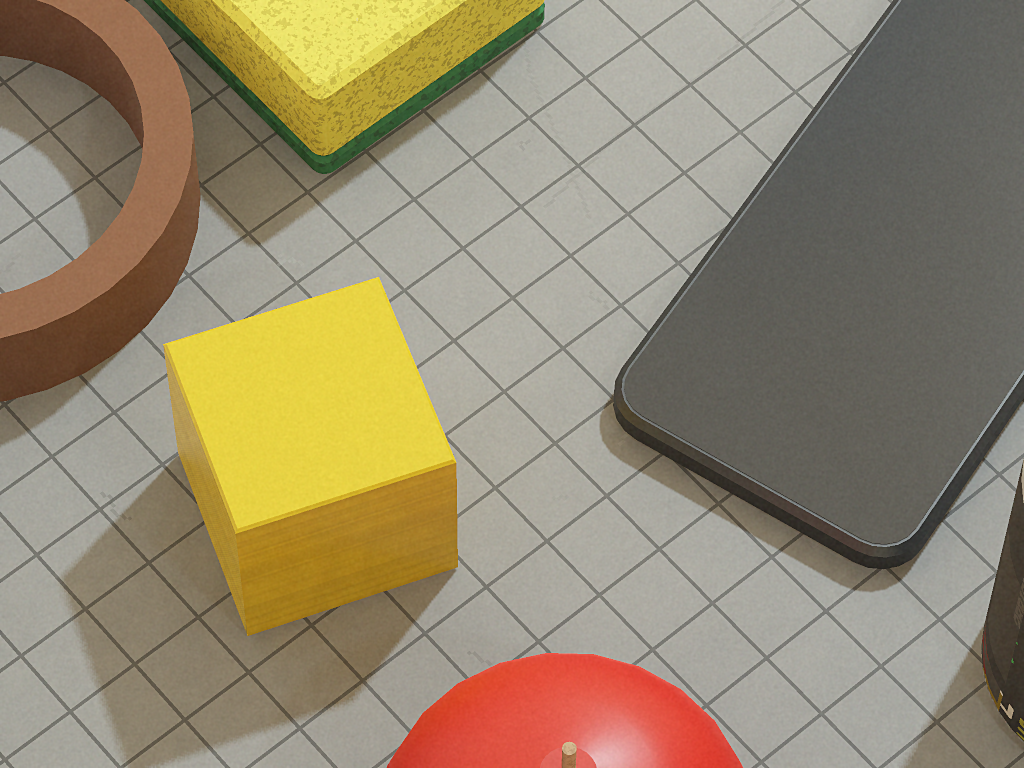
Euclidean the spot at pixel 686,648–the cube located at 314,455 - 86mm
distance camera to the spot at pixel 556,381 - 813mm
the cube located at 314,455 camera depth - 754mm
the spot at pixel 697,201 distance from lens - 835mm
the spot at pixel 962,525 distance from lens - 797mm
